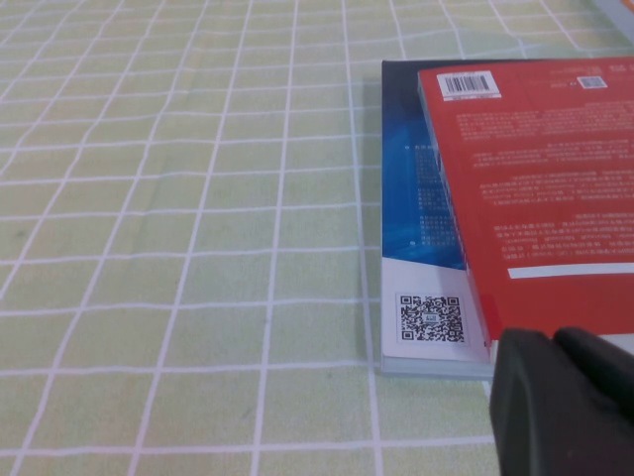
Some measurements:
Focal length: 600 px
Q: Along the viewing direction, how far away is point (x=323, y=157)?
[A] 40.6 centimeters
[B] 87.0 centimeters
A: A
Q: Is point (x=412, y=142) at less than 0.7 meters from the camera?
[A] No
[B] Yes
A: B
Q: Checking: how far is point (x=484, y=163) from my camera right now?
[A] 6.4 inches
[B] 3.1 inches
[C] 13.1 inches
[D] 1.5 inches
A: C
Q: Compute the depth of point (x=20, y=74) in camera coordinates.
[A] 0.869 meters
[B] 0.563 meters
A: B
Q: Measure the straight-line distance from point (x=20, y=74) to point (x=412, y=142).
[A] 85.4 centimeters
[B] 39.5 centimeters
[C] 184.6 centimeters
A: B
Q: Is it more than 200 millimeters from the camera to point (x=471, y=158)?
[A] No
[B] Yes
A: B
